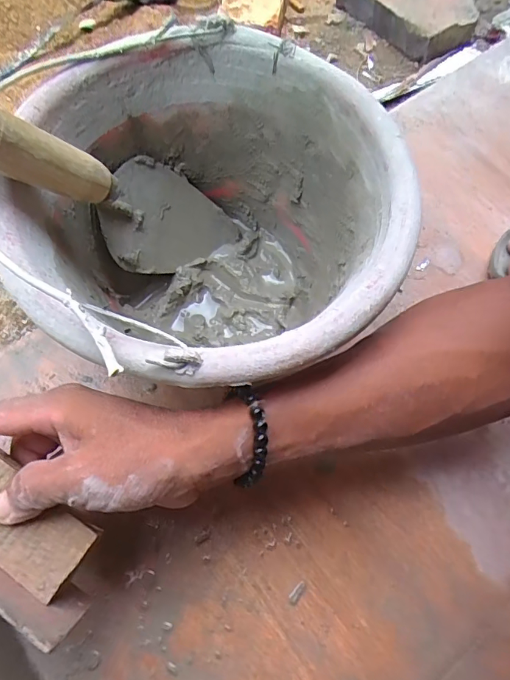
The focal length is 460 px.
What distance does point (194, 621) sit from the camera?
0.323 m

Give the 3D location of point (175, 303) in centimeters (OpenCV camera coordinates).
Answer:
(-6.9, -3.1, 39.6)

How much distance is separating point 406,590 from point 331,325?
0.225 metres

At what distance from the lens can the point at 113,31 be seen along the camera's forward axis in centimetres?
55.6

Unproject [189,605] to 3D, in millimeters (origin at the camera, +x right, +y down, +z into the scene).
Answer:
(-47, 189, 327)

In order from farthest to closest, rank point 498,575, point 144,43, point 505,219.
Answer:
1. point 505,219
2. point 498,575
3. point 144,43

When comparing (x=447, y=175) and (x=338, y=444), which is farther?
(x=447, y=175)

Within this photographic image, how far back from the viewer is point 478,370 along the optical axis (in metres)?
0.274

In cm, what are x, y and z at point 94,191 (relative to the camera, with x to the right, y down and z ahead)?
(-10.2, -9.4, 29.0)

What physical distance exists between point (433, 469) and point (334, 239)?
0.198 m

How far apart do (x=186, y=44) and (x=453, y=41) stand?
41.7 centimetres

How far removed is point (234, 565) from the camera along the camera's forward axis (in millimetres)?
339

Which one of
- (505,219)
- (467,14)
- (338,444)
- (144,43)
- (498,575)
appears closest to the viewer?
(338,444)

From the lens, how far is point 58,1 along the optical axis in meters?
0.538

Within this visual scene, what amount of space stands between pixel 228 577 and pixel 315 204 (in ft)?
0.954

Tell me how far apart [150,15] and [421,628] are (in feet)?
2.307

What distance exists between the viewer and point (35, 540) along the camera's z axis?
0.238 meters

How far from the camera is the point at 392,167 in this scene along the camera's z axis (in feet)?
0.921

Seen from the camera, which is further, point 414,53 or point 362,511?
point 414,53

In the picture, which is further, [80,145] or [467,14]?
[467,14]

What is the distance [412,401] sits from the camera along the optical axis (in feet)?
0.889

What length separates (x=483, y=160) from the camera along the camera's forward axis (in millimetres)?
475

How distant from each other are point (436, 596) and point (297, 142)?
0.350 meters
